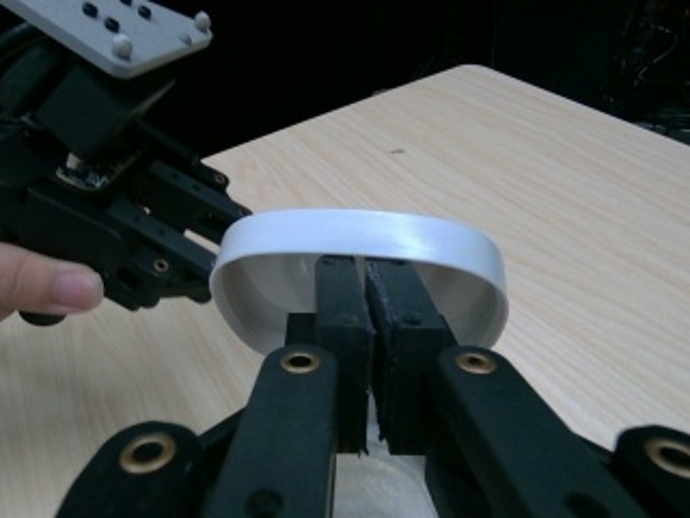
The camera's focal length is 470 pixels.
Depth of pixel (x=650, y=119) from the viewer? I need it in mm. From the viewpoint of this photo, pixel (x=650, y=119) is 1643 millimetres away.
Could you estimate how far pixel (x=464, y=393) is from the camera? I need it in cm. The camera is separated from pixel (x=464, y=393) by 6.5 centimetres.
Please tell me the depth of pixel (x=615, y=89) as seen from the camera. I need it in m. Pixel (x=615, y=89) lies at roughly 1.545 metres from the camera.
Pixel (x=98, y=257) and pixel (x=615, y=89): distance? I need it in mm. Pixel (x=98, y=257) and pixel (x=615, y=89) are 1765 millimetres apart.
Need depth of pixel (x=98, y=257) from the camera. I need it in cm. Relative to the camera, pixel (x=98, y=257) sits at a depth of 16.4 centimetres.
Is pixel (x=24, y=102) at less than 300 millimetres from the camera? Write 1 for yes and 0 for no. 1
